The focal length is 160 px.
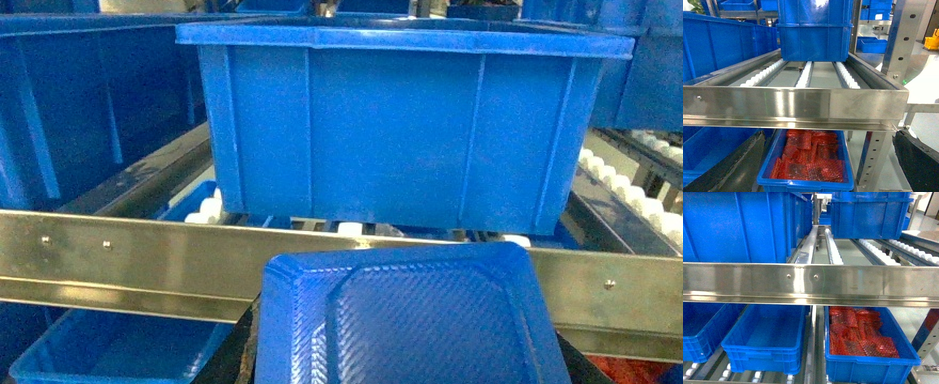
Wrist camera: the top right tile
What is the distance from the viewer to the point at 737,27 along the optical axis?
62.7 centimetres

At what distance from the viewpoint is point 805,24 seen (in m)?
0.716

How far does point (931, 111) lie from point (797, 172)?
562 millimetres

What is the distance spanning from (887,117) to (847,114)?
83mm

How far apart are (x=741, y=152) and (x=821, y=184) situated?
1.848ft

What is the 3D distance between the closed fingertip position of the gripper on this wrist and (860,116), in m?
0.257

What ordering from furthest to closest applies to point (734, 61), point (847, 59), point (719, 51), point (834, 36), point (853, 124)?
1. point (847, 59)
2. point (834, 36)
3. point (734, 61)
4. point (719, 51)
5. point (853, 124)

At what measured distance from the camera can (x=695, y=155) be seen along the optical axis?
0.820 m

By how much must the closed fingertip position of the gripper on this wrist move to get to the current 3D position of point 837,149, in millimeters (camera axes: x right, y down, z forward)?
(126, 253, 794)

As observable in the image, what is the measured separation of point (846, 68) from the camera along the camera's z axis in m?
0.686

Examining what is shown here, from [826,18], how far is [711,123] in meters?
0.611

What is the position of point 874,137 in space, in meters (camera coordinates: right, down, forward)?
(0.215, 0.135, 0.565)

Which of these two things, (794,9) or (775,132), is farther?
(775,132)

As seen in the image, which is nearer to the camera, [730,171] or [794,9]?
[730,171]

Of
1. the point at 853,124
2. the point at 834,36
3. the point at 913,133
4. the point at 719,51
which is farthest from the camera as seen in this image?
the point at 913,133

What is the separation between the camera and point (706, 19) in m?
0.439

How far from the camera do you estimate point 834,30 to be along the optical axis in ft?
2.375

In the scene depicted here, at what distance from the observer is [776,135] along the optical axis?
0.824 m

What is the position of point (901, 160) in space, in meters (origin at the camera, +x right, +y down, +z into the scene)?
(0.051, 0.035, 0.092)

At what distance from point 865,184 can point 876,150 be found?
21.7 cm

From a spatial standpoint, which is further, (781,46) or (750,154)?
(781,46)

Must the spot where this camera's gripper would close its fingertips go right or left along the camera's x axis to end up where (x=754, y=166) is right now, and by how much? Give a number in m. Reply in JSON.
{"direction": "left", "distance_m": 0.040}

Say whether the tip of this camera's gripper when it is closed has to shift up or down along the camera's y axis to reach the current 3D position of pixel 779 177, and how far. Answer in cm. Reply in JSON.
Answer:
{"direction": "down", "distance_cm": 29.8}

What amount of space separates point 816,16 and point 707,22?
431mm

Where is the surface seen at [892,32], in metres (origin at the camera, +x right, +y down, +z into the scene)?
(0.201, -0.171, 0.407)

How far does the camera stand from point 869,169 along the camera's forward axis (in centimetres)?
65.7

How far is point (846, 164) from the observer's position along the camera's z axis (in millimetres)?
653
